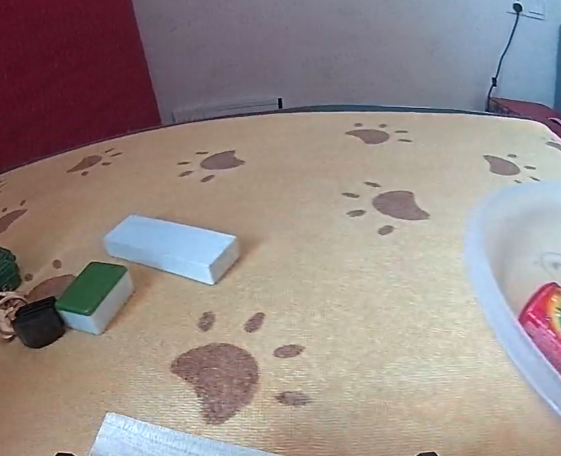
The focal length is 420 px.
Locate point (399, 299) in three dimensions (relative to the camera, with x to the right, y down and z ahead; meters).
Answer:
(0.063, 0.036, 0.213)

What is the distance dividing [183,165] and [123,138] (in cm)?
16.0

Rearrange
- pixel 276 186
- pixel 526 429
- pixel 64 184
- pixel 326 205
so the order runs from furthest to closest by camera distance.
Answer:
pixel 64 184, pixel 276 186, pixel 326 205, pixel 526 429

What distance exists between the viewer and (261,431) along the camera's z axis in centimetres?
15.4

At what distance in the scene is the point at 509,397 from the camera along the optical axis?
0.157m

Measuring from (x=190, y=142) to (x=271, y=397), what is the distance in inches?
12.92

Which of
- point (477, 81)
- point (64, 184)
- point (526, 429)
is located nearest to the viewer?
point (526, 429)

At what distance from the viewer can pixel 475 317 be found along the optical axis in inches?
7.83

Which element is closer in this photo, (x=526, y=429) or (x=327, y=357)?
(x=526, y=429)

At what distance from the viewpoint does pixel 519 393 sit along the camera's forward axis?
0.517 feet

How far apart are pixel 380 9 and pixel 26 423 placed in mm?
1561

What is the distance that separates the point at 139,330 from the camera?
0.209 meters

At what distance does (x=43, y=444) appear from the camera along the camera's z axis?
152 millimetres

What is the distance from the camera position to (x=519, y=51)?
1339 mm

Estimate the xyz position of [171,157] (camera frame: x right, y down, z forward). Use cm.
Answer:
(-10.6, -7.4, 40.8)

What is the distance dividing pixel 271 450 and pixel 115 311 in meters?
0.123

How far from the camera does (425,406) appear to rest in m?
0.158

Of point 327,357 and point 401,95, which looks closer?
point 327,357

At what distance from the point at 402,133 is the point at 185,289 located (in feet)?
0.945

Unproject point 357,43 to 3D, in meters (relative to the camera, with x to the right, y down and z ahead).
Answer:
(0.282, -0.686, 1.412)

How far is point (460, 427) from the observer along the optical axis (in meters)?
0.148

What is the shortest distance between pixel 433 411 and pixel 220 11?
1.518 m

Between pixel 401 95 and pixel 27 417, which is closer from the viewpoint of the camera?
pixel 27 417
